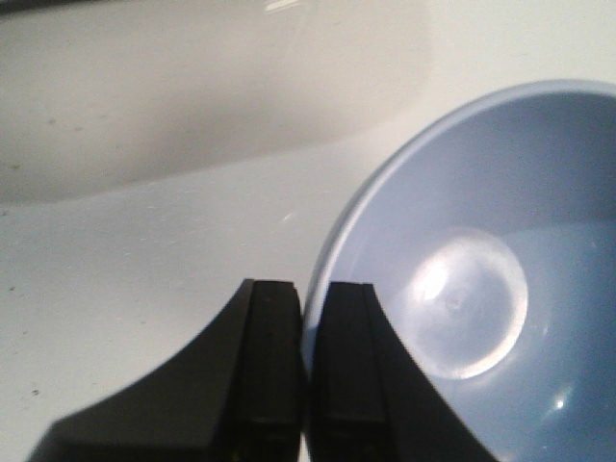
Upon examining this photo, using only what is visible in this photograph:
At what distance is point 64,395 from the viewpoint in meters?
0.23

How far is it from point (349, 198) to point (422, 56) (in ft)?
0.30

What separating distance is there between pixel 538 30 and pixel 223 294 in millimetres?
237

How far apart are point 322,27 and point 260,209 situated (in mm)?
107

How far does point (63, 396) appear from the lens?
0.23 metres

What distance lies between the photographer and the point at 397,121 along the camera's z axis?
0.27 meters

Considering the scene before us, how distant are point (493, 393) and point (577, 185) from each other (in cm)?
7.5

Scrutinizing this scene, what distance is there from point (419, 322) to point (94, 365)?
6.49 inches

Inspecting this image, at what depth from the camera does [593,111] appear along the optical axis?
0.433ft

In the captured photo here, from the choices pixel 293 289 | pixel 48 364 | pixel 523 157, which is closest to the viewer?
pixel 293 289

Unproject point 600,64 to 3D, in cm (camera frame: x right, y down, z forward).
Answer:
(17.6, -8.7, 28.7)

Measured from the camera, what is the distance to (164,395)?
71 millimetres

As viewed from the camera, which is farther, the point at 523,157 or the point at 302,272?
the point at 302,272

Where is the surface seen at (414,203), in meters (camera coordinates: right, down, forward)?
(0.033, -0.002, 0.147)

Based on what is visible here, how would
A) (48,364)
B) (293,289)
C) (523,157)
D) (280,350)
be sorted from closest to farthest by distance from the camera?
(280,350) < (293,289) < (523,157) < (48,364)

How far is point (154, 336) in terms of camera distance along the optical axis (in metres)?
0.24

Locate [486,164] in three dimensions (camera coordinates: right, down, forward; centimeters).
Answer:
(5.4, -1.4, 14.4)

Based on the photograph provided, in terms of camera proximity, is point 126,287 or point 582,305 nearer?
point 582,305

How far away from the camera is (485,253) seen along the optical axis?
0.534ft

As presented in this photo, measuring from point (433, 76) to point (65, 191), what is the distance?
207 millimetres

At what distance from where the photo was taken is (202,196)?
9.66 inches

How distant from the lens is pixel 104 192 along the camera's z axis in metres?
0.24
